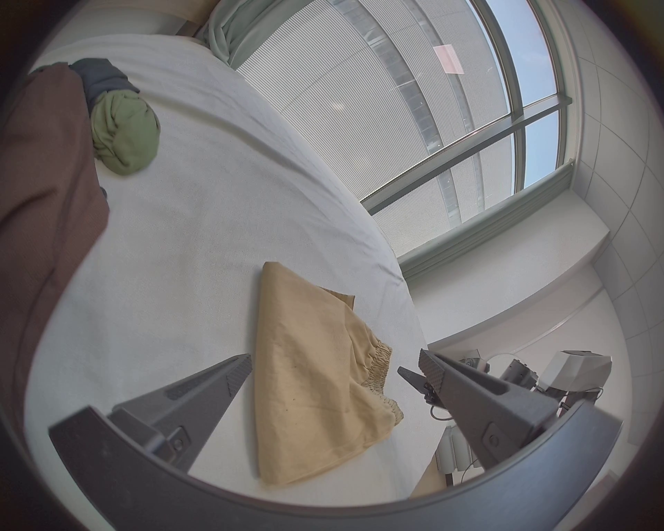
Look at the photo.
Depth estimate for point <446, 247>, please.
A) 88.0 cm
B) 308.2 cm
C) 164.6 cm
C

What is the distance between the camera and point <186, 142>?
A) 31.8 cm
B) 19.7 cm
B

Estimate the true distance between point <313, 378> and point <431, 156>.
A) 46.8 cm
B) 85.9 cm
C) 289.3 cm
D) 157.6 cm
D

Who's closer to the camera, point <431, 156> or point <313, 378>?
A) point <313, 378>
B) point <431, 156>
A

